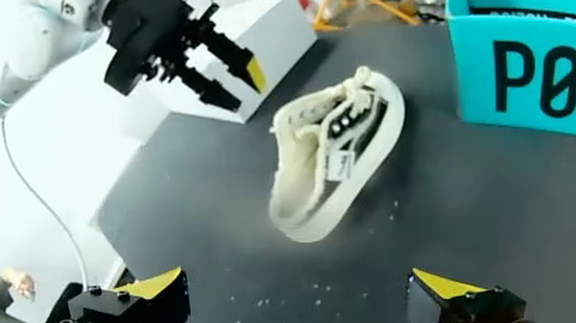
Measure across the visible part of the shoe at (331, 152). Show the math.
Actual span ≈ 13.8 cm
Edges: (276, 112), (368, 179)
Apparent span = √((368 - 276)² + (179 - 112)²) = 114 px
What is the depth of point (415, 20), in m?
1.790
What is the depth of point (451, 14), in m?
0.253
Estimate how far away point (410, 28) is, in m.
0.530
